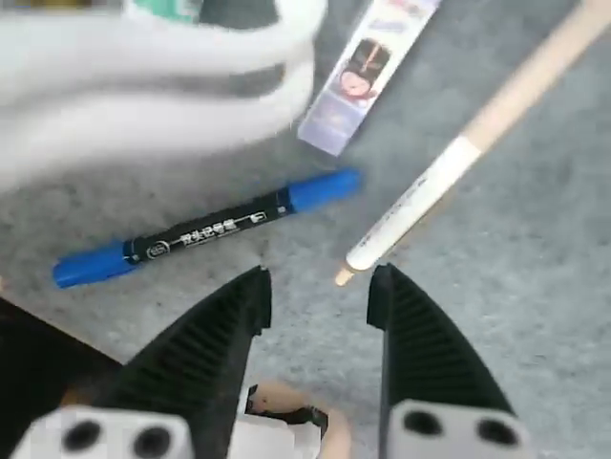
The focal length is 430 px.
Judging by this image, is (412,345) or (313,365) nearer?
(412,345)

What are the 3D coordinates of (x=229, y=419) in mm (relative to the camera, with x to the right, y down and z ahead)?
(-16, 44, 98)

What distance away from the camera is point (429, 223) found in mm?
171

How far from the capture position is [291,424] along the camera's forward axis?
25.5 centimetres

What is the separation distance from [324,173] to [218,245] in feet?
0.187

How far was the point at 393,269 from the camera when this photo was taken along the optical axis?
0.428 ft

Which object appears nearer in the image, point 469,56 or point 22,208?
point 469,56

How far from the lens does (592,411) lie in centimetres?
23.0

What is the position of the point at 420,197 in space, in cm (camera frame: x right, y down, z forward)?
(4.3, -1.0, 15.5)

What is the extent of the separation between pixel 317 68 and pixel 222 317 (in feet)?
0.277

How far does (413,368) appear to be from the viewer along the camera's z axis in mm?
90

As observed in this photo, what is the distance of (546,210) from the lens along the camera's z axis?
164 mm

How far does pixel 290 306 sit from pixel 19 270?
12.7 cm

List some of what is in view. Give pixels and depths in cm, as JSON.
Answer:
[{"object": "blue marker", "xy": [206, 231], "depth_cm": 17.1}]

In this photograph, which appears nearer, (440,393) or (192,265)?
(440,393)

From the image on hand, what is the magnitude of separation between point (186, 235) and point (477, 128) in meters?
0.114

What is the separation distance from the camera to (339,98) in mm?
130

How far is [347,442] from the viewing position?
0.265m
